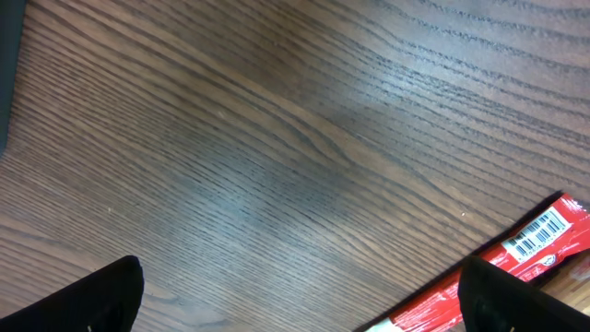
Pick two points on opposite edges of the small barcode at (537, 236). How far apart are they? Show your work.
True size ~ 1.5 cm
Endpoints: (528, 224), (545, 246)
Apparent size = sqrt((545 - 528)**2 + (246 - 224)**2) = 28 px
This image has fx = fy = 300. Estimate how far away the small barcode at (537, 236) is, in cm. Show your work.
Depth = focal length * true size / apparent size = 300 * 1.5 / 28 = 16.1 cm
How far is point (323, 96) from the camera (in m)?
0.156
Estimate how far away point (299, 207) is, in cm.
18.0
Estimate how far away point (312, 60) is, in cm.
15.0
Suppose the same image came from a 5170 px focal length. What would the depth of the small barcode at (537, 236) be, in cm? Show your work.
Depth = focal length * true size / apparent size = 5170 * 1.5 / 28 = 277.0 cm
